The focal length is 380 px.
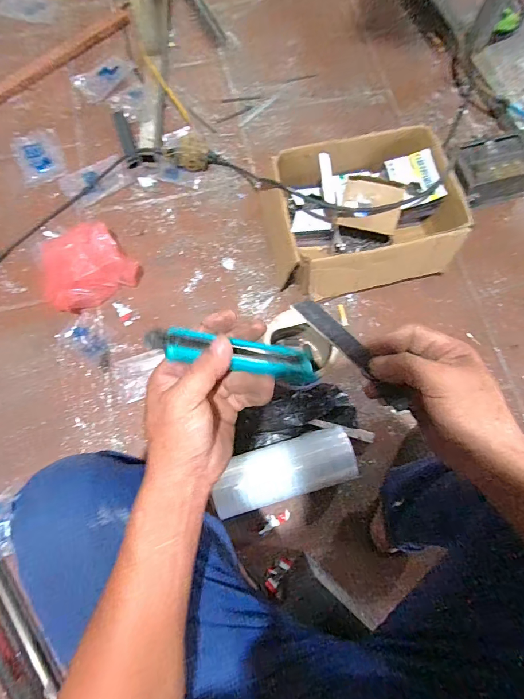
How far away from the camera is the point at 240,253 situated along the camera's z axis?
851 millimetres

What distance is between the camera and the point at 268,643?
0.37m

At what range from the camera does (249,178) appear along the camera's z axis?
2.972ft

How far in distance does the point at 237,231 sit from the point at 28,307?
47.2 centimetres

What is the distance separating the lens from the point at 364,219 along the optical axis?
0.73 meters

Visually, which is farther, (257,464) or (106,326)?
(106,326)

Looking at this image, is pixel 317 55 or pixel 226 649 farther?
pixel 317 55

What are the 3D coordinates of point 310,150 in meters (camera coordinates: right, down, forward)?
(0.099, -0.407, 0.770)

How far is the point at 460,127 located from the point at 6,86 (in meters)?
1.15

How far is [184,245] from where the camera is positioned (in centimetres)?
85.7

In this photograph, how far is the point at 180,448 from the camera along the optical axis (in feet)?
0.92

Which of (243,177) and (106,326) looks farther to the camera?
(243,177)

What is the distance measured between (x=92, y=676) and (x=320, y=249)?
2.565 feet

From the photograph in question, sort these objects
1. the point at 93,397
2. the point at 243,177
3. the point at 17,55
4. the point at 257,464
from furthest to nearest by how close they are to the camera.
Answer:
the point at 17,55 → the point at 243,177 → the point at 93,397 → the point at 257,464

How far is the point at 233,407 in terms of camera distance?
0.34m

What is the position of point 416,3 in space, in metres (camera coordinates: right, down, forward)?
(0.419, -0.937, 1.023)

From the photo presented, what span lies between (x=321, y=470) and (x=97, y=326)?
53.7 centimetres

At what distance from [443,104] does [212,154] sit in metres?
0.60

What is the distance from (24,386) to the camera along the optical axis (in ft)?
2.49

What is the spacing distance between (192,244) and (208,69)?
0.51 meters

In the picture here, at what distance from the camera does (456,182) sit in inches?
28.36

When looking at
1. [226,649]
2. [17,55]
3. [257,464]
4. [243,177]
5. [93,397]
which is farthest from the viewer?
[17,55]

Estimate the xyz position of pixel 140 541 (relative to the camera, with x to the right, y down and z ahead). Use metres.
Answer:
(-0.090, 0.142, 0.278)
